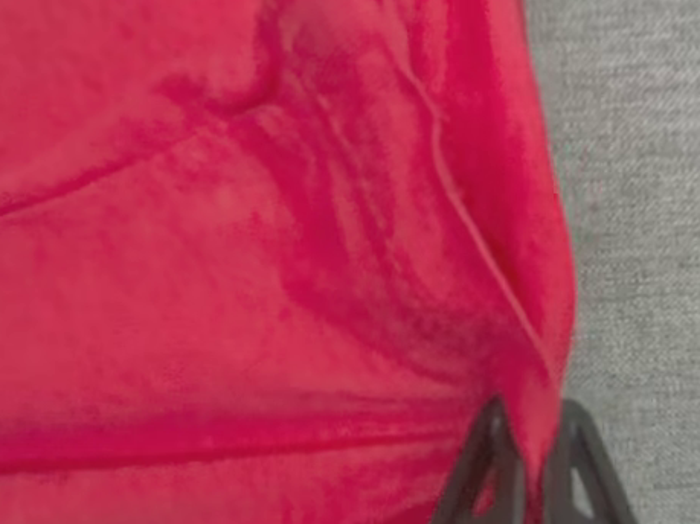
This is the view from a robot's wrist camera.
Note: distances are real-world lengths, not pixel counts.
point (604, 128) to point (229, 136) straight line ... 6 centimeters
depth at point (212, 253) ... 13 centimeters
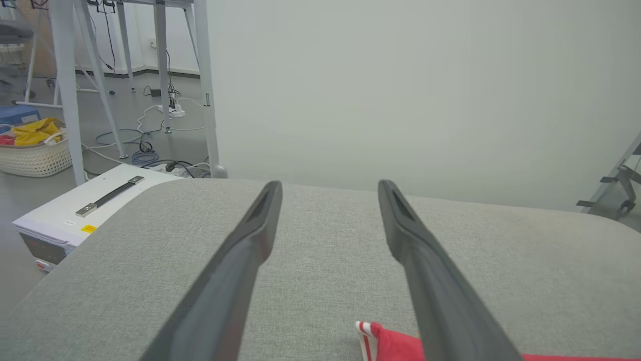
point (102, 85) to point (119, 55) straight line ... 154 centimeters
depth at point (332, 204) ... 43 centimeters
